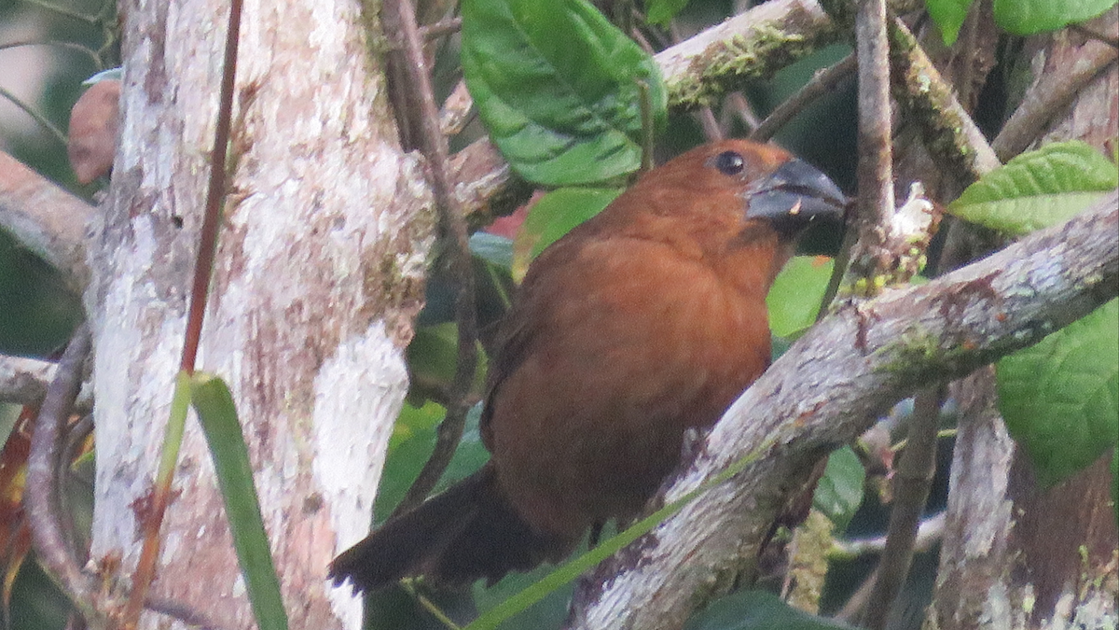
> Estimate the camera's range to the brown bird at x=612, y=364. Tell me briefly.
The distance between the lens and the brown bird at x=612, y=364 is 41.4 centimetres.
